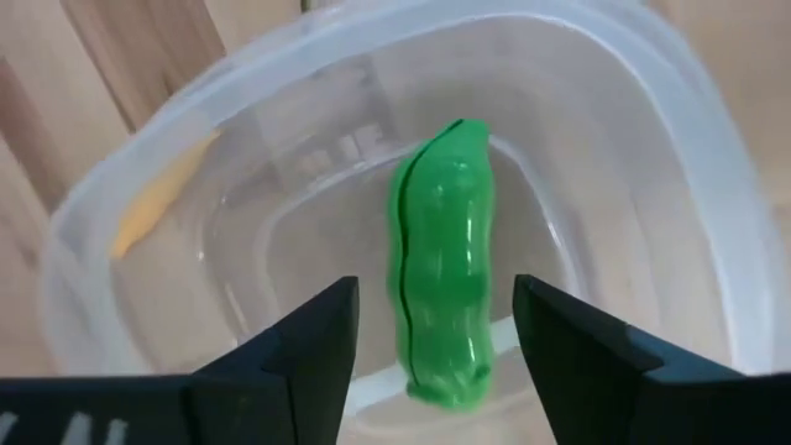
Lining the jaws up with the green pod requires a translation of 0.0 centimeters right and 0.5 centimeters up.
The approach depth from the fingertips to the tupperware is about 3.3 centimeters.
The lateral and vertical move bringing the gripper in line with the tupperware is 6.7 centimeters right and 3.4 centimeters up.
